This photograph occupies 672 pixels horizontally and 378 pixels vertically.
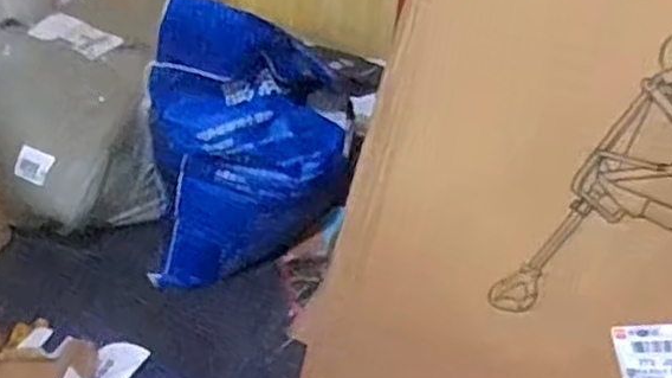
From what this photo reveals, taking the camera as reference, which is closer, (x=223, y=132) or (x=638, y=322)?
(x=638, y=322)

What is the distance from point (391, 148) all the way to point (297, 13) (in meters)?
0.65

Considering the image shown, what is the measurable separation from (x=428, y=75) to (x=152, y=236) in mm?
568

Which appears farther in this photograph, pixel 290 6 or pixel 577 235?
pixel 290 6

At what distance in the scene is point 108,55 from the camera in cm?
118.6

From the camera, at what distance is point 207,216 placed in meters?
1.03

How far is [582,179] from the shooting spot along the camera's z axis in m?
0.62

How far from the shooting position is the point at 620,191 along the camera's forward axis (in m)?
0.61

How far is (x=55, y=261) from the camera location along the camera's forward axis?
1063 mm

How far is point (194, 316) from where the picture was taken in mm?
1066

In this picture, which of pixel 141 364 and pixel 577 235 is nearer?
pixel 577 235

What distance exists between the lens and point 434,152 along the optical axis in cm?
68.6

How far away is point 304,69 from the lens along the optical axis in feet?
3.17

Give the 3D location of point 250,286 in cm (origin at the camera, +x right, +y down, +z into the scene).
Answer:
(-11.2, 12.7, 107.8)

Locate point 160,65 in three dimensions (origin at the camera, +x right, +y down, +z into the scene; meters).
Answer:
(-0.189, -0.132, 0.895)

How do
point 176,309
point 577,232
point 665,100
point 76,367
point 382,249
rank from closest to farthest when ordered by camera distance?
point 665,100 < point 577,232 < point 382,249 < point 76,367 < point 176,309

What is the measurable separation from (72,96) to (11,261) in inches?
9.37

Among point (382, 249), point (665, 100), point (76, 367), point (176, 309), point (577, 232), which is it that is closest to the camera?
point (665, 100)

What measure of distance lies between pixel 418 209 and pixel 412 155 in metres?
0.05

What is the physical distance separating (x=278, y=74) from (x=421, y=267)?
1.064ft

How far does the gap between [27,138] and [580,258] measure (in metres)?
0.75

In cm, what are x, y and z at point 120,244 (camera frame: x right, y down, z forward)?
(-28.8, 7.4, 109.5)

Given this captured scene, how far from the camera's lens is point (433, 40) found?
0.65 metres
